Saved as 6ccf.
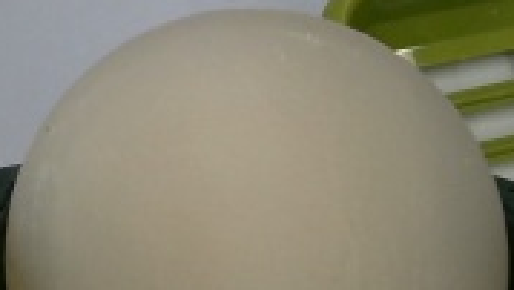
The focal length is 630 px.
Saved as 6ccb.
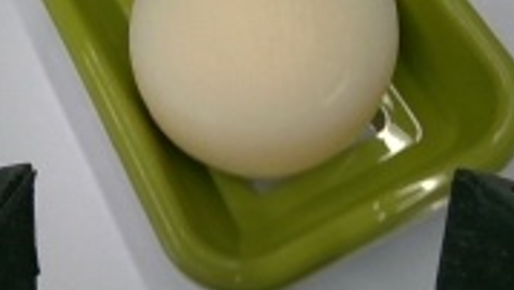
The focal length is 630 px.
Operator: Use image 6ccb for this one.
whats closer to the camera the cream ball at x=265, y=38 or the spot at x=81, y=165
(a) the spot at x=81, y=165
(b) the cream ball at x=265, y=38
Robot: b
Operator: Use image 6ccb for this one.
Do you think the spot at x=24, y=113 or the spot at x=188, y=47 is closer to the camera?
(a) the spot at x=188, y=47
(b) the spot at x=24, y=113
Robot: a
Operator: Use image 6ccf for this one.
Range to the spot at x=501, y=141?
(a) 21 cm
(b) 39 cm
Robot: a
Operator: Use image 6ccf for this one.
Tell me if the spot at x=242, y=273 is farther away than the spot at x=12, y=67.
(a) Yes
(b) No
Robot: b
